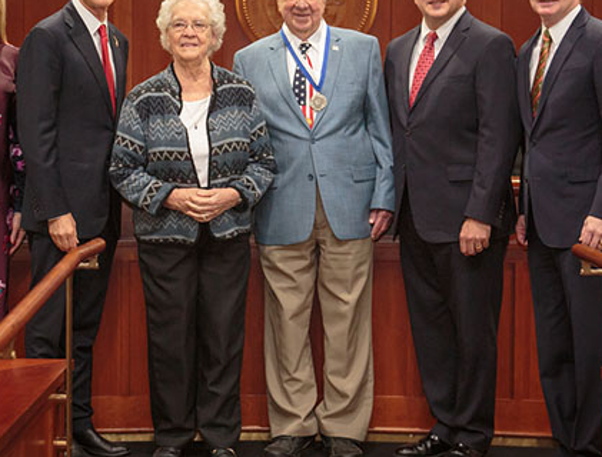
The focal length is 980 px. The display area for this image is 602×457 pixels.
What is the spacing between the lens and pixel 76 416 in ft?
11.6

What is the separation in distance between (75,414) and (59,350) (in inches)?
10.0

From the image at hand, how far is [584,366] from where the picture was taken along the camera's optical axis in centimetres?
316

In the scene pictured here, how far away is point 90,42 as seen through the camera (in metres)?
3.39

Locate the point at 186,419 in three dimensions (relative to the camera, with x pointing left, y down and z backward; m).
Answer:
(0.40, 0.67, -3.47)

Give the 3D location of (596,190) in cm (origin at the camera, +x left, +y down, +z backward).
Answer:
(-92, -12, -309)

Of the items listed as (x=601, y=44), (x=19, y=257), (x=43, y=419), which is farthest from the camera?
(x=19, y=257)

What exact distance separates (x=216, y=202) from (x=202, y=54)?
51 cm

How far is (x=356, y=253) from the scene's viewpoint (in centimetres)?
349

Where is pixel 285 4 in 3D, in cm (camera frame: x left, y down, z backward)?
(5, -78, -342)

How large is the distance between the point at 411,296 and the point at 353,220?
1.17 feet

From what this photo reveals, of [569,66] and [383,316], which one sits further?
[383,316]

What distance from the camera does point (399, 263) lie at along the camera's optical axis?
3.79 metres

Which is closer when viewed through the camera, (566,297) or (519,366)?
(566,297)

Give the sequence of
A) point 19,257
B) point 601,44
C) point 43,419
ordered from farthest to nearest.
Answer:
point 19,257 → point 601,44 → point 43,419

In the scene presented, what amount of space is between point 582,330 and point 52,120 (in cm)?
186

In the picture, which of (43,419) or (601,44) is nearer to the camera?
(43,419)

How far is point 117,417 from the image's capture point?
3.80 m

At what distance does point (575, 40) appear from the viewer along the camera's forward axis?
124 inches

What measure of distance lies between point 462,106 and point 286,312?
945 mm

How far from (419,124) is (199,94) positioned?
76cm

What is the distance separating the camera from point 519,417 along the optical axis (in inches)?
150

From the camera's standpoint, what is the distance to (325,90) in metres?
3.44
